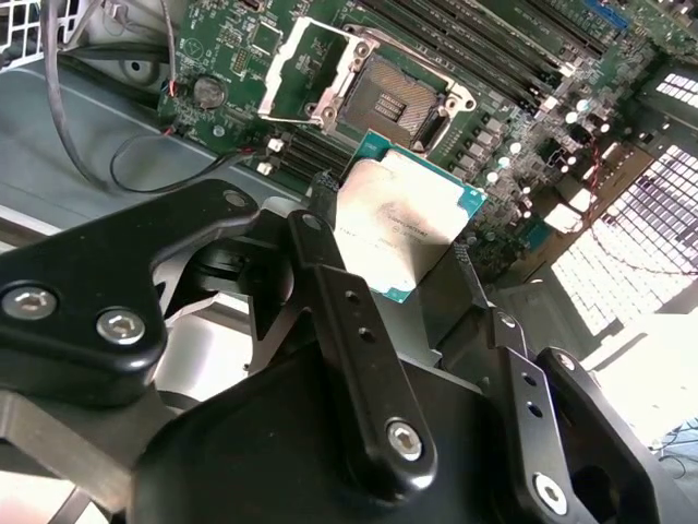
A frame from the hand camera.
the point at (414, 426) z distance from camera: 67 mm
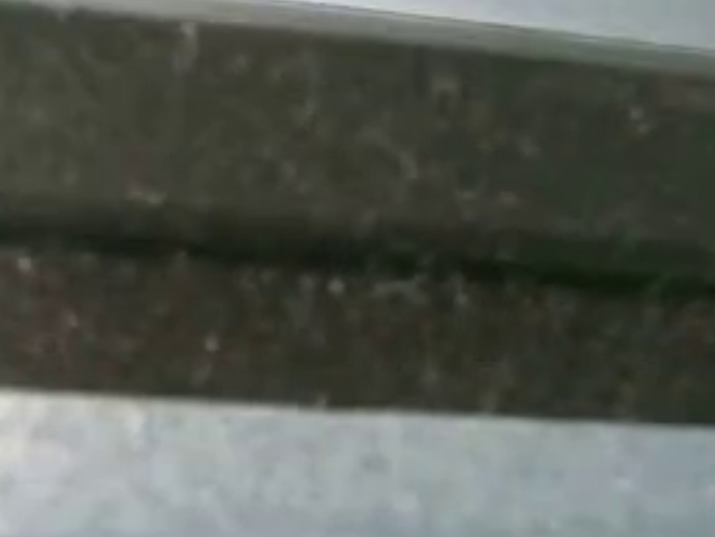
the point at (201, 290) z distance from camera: 38 mm
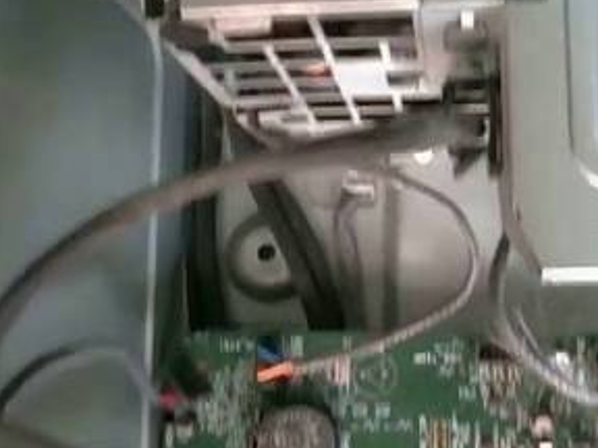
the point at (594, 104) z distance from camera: 145 mm
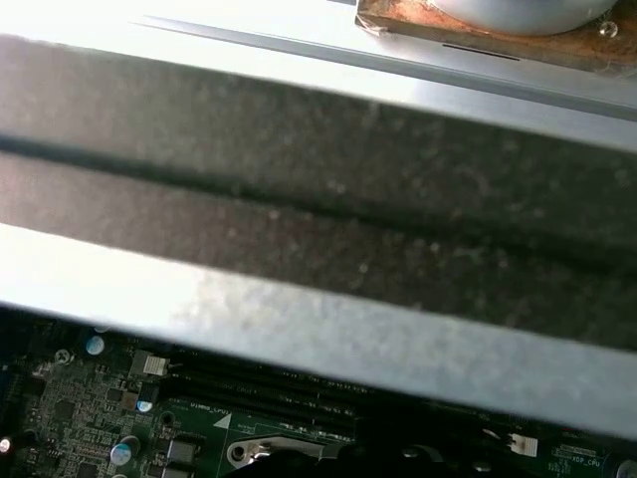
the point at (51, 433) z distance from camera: 160 mm
